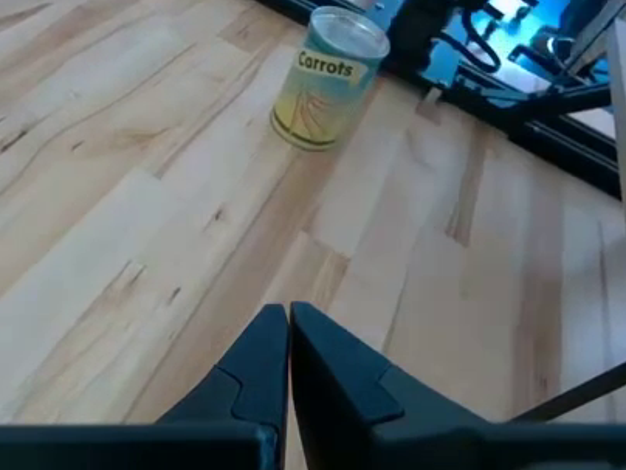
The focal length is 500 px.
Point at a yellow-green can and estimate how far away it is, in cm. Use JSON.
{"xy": [340, 55], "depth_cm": 38.2}
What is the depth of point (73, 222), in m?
0.33
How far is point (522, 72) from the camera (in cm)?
64.8
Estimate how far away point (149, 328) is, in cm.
30.2
